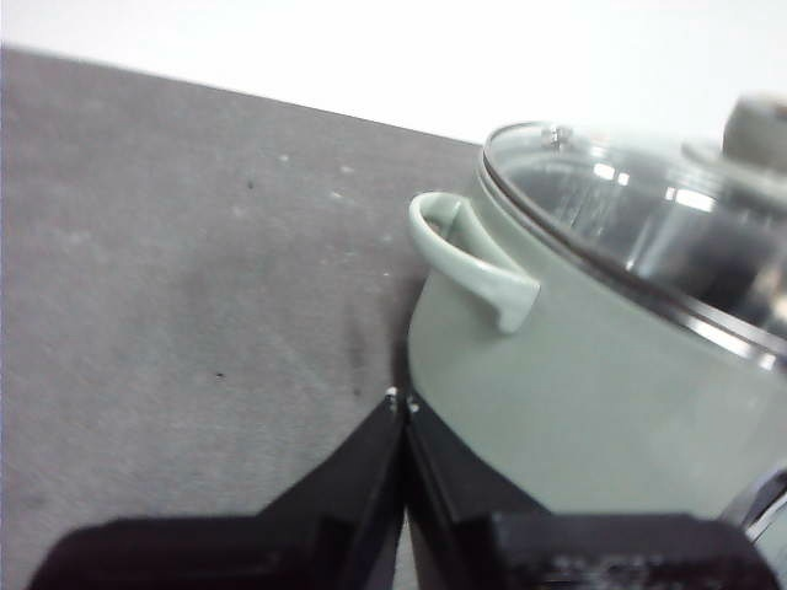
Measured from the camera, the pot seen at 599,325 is 0.191 metres away.
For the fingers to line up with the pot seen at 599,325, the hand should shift 0.067 metres right.
